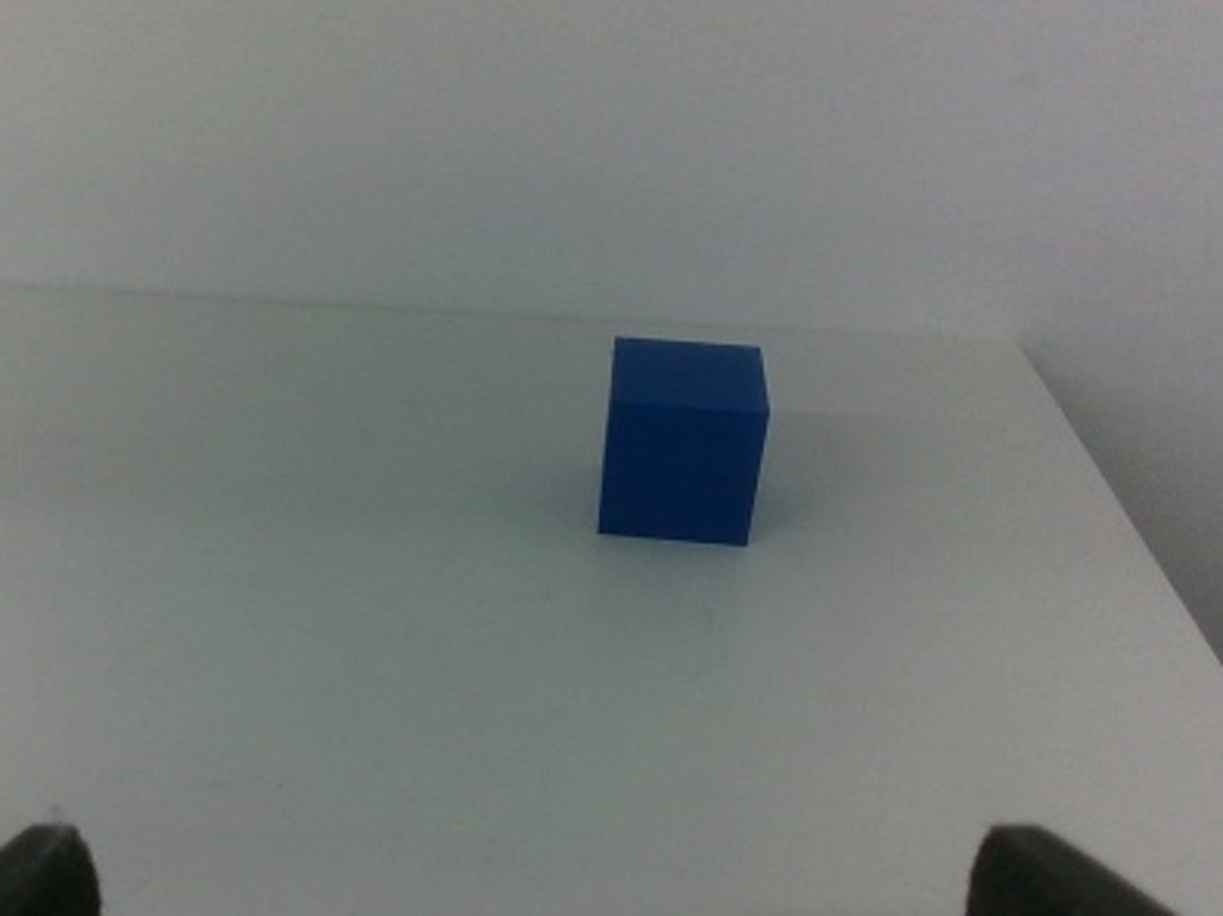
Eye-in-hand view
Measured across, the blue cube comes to 4.9 centimeters.
